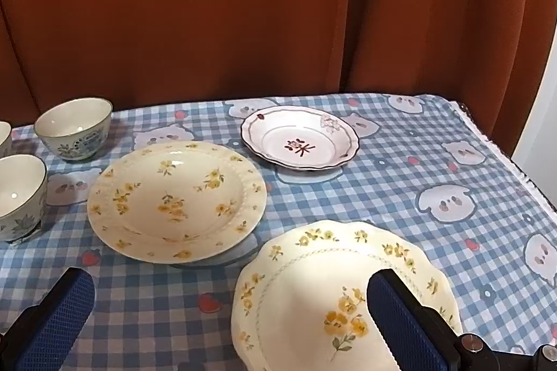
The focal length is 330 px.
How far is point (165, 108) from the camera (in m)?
0.582
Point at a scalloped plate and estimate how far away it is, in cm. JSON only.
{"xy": [317, 318], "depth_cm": 27.0}
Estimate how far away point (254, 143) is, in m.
0.467
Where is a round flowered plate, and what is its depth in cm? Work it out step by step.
Position in the image: (175, 199)
Edge pixels: (87, 202), (266, 202)
Size in pixels = 266 - 87 = 179 px
Real size ~ 20.0 cm
Depth = focal length * real size / size in pixels = 330 * 20.0 / 179 = 36.9 cm
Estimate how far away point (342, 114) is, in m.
0.589
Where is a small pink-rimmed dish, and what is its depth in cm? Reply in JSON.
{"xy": [298, 144], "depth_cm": 49.2}
